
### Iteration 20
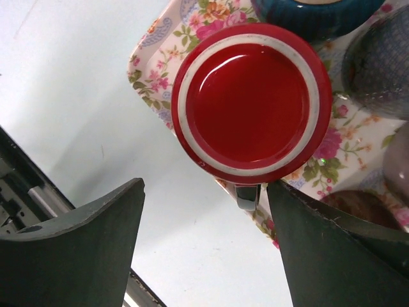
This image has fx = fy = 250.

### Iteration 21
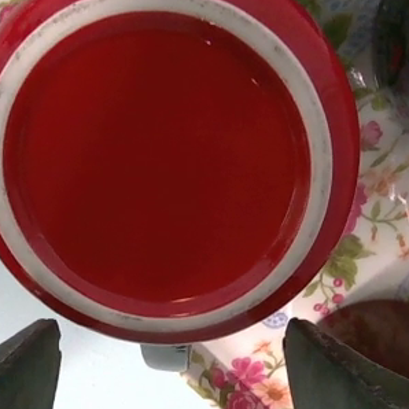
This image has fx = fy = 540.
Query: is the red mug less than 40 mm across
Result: No.
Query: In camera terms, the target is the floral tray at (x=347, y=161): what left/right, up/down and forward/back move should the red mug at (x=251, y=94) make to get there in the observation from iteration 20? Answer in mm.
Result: 89 mm right; 35 mm down; 74 mm forward.
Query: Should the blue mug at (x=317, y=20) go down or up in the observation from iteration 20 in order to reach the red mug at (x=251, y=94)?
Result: Down.
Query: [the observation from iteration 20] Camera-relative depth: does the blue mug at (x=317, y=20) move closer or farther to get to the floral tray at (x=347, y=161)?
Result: Farther.
